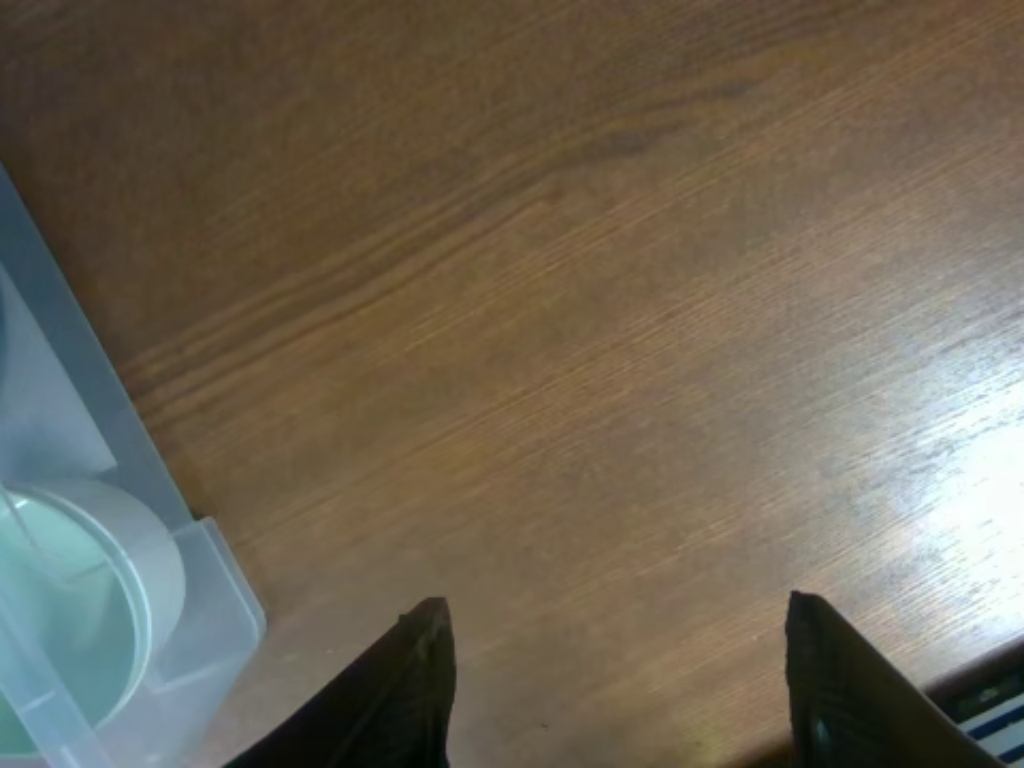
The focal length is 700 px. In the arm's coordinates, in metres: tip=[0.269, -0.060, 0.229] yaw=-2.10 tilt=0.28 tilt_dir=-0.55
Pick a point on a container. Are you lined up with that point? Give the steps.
Container: pixel (94, 617)
Going straight down, the gripper lands at: (602, 381)
Gap right in the picture ≈ -0.245 m
Gap up in the picture ≈ -0.116 m
Picture right, in the arm's axes = (cos(yaw), sin(yaw)) = (cos(-2.10), sin(-2.10)) = (-0.505, -0.863)
Picture up, in the arm's axes = (-sin(yaw), cos(yaw)) = (0.863, -0.505)
Move = gap right × picture right + gap up × picture up = -0.245 × (-0.505, -0.863) + (-0.116) × (0.863, -0.505) = (0.024, 0.270) m
Goal = tip + move = (0.269, -0.060) + (0.024, 0.270) = (0.293, 0.210) m
Length of the move = √(0.024² + 0.270²) = 0.271 m
Lined up (within 0.02 m)? 0.271 ≥ 0.02, so no
